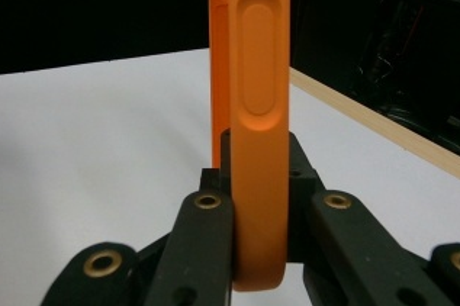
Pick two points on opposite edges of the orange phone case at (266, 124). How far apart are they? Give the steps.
Real size ≈ 1.2 cm
Endpoints: (231, 124), (288, 124)
Size in pixels = 288 − 231 = 57 px
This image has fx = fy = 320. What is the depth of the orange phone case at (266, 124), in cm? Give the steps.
Depth = focal length × real size / size in pixels = 320 × 1.2 / 57 = 6.7 cm
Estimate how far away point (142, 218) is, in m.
0.270
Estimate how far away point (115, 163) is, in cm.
32.4
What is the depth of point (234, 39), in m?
0.066
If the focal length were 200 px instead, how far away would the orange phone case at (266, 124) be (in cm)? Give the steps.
Depth = focal length × real size / size in pixels = 200 × 1.2 / 57 = 4.2 cm
